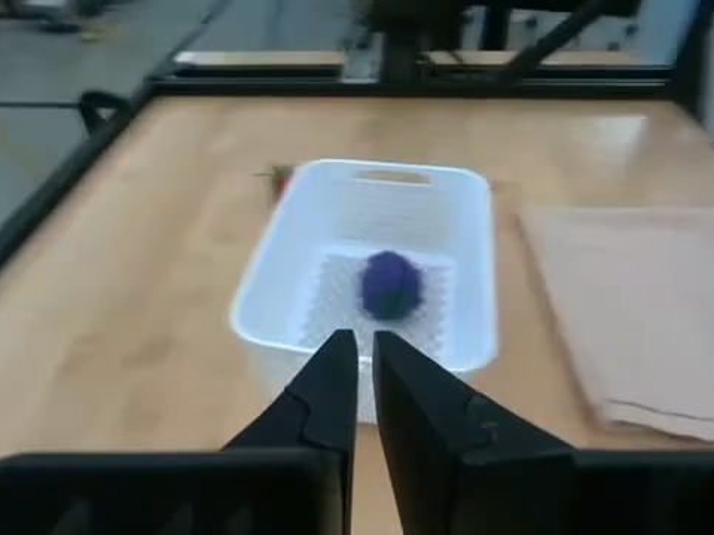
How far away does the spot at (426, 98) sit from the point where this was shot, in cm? About 64.8 centimeters.
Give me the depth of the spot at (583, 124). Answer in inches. Depth: 23.1 inches.
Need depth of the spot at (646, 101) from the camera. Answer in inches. Close to 24.7 inches.
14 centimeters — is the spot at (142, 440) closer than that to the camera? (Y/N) N
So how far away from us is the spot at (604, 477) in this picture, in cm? The camera is 3.7 centimeters from the spot at (604, 477).
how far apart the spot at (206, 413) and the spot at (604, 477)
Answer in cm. Close to 31.1 centimeters.
